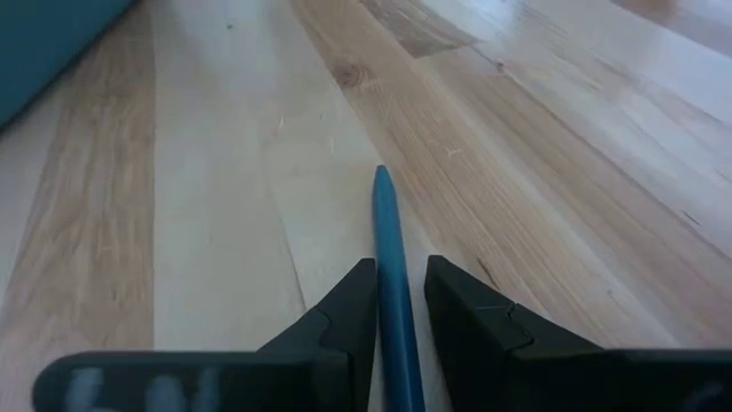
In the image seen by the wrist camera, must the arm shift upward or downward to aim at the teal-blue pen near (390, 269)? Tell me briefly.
Looks like up.
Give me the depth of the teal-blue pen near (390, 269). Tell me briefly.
Looks like 0.079 metres.
